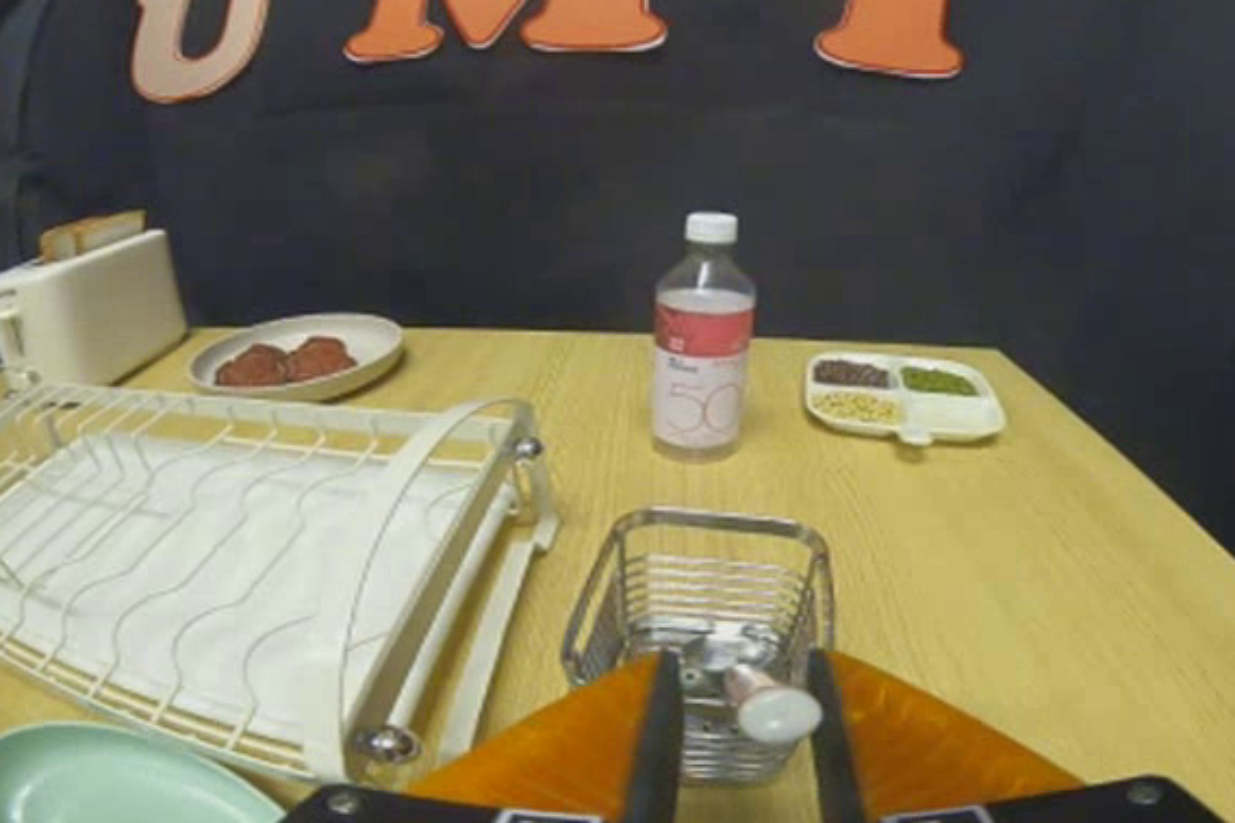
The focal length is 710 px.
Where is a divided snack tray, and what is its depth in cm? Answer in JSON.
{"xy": [910, 415], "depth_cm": 50.0}
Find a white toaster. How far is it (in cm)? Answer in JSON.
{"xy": [120, 307], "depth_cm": 48.1}
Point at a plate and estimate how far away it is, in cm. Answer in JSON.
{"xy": [370, 333], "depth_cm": 59.7}
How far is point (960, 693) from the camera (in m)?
0.278
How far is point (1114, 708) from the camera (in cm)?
26.2
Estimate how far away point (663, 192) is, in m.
0.671
